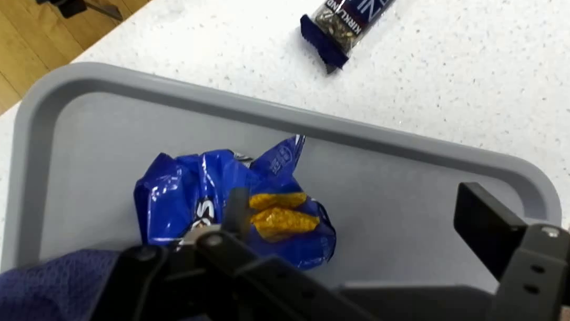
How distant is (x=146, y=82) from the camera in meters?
0.268

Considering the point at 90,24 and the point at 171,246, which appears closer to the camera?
the point at 171,246

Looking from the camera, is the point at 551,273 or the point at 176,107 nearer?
the point at 551,273

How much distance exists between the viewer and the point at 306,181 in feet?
0.981

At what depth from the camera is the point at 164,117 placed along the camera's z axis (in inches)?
11.19

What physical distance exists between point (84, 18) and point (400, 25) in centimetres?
106.0

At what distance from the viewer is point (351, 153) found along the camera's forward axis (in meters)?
0.296

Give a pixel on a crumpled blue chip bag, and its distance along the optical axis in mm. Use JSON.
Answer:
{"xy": [172, 203], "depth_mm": 245}

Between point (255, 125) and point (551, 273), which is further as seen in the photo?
point (255, 125)

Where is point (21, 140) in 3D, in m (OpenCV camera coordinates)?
(-0.187, -0.014, 0.271)

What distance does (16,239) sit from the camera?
0.285m

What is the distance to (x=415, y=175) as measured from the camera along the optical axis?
302mm

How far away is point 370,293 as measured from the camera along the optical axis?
9.5 cm

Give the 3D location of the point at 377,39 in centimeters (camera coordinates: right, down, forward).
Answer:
(6.8, -8.9, 28.5)

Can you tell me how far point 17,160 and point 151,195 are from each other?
11.2 cm

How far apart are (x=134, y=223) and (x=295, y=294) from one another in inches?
9.64

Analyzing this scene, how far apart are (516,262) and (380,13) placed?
21.5 cm

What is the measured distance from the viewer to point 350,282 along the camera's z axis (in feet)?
1.034
